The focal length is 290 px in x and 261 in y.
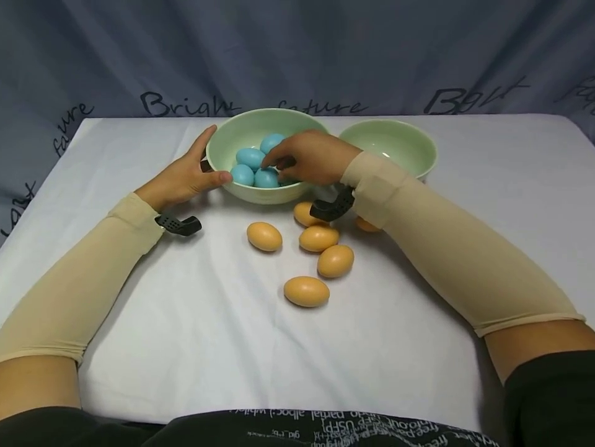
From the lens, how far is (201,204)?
0.488 metres

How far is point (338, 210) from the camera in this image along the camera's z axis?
15.40 inches

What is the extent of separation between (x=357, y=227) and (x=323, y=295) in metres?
0.139

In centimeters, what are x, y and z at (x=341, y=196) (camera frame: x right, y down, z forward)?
(5.5, -3.8, 39.1)

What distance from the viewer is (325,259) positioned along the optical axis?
41.4 centimetres

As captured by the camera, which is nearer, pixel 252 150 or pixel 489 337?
pixel 489 337

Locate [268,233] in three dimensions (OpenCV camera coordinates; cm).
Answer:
(-4.4, 1.7, 43.6)

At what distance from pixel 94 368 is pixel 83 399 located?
0.117 ft

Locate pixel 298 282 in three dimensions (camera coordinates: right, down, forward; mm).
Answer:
(1, 85, 390)

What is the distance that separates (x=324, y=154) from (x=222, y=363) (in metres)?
0.315

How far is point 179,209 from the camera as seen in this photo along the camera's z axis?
1.571ft

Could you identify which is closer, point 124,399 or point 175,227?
point 124,399

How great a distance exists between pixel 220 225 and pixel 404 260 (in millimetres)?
281

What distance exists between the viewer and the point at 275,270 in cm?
42.8

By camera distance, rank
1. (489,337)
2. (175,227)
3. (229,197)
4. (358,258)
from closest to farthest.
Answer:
(489,337) → (175,227) → (358,258) → (229,197)

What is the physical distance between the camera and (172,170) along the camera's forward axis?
422mm

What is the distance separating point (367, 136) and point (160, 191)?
0.343 m

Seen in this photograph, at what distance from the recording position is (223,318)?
15.04 inches

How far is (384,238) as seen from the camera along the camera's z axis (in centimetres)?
47.3

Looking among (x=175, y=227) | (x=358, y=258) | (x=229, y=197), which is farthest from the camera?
(x=229, y=197)

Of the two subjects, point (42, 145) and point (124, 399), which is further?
point (42, 145)

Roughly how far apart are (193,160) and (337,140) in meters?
0.215

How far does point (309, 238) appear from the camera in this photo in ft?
1.423
